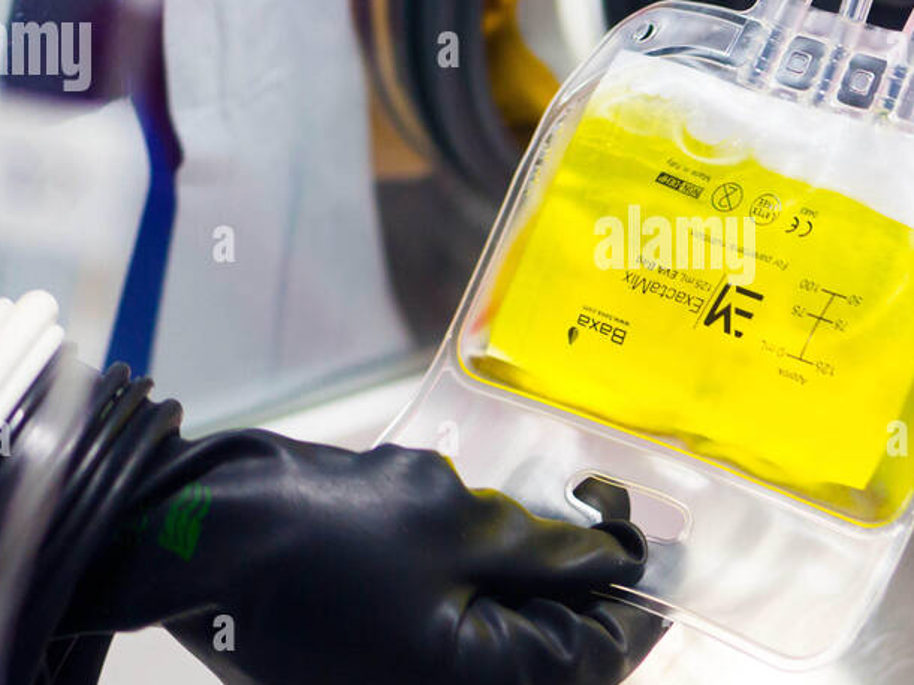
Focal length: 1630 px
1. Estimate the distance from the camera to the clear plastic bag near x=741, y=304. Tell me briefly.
51.3 centimetres.
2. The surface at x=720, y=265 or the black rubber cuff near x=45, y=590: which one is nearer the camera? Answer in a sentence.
The nearer one is the black rubber cuff near x=45, y=590.
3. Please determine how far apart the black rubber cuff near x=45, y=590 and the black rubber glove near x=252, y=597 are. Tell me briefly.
Straight line: 5.9 centimetres.
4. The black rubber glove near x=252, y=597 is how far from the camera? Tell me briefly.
47.2 centimetres from the camera.
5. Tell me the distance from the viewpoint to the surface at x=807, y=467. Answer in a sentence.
It's 51.2 centimetres away.
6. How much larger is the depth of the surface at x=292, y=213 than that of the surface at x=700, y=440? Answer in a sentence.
The surface at x=292, y=213 is farther by 9.8 centimetres.
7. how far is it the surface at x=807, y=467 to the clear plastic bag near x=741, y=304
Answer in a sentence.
It comes to 5.5 centimetres.
